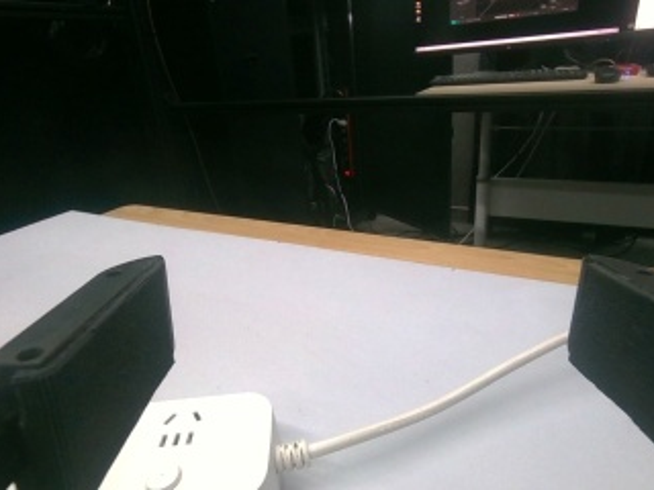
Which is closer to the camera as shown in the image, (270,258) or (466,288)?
(466,288)

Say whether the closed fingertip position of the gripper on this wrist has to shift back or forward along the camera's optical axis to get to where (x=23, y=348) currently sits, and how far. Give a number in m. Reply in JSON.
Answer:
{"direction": "back", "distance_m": 0.054}

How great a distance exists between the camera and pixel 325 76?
83.69 inches

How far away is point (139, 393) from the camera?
7.9 centimetres

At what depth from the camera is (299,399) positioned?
27.9 cm

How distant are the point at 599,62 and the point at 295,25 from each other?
123.3cm

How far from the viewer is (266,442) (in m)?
0.208

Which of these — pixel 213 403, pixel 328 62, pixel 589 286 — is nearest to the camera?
pixel 589 286

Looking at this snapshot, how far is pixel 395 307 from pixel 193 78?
1446mm

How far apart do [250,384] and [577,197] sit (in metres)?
1.667

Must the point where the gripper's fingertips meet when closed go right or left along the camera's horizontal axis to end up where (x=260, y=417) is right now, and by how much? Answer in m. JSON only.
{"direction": "left", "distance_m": 0.041}

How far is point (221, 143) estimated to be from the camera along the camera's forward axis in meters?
1.634

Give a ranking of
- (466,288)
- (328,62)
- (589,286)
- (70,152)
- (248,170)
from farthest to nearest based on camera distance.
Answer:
(328,62), (248,170), (70,152), (466,288), (589,286)

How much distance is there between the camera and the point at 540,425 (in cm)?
24.5

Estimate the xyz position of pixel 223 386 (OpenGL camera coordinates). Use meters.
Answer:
(-0.069, -0.095, -0.295)

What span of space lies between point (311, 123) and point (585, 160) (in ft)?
3.819

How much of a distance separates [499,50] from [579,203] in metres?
0.626

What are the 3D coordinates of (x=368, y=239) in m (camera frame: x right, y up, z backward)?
(0.052, 0.006, -0.553)

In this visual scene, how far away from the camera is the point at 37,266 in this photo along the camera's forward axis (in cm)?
50.8

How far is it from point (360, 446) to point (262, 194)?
62.83 inches

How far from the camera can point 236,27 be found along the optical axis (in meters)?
1.567

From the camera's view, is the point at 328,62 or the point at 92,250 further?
the point at 328,62

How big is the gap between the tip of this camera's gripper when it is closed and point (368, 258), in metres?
0.355

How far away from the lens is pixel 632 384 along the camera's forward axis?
0.256 feet

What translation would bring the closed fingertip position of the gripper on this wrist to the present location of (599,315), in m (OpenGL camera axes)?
(0.045, -0.007, 0.026)

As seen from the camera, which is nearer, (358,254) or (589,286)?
(589,286)

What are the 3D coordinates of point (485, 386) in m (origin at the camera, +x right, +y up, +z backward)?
(0.090, -0.080, -0.251)
